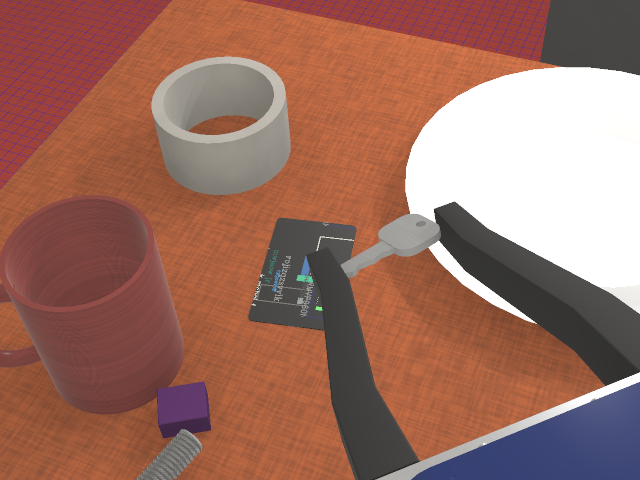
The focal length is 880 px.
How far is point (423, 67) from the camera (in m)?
0.689
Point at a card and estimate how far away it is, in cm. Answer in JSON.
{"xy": [291, 274], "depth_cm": 55.5}
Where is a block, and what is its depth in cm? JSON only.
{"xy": [183, 409], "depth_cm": 47.7}
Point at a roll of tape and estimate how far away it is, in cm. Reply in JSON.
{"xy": [218, 98], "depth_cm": 64.9}
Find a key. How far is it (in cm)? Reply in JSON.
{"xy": [397, 241], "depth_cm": 33.9}
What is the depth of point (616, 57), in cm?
171.0
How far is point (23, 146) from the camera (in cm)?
206.3
